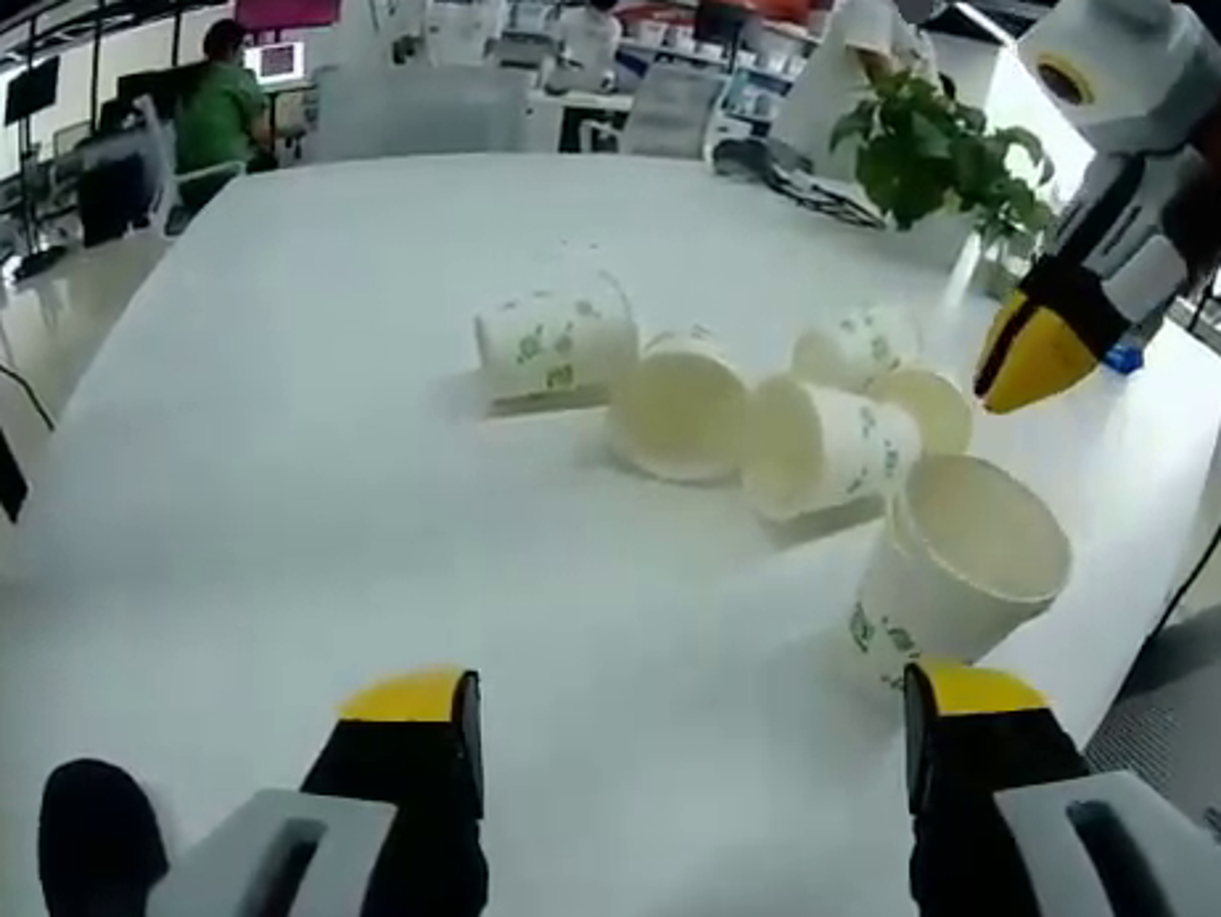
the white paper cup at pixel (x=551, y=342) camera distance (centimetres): 30.5
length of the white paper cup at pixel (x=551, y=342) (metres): 0.092
